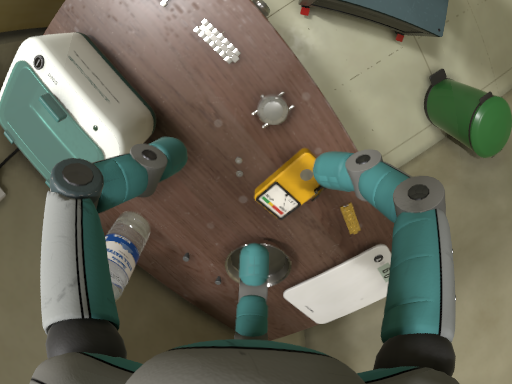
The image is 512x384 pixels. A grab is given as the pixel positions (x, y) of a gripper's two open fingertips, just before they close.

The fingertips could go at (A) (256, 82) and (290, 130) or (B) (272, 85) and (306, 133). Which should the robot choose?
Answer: A

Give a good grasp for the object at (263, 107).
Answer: [[249, 87], [293, 128]]

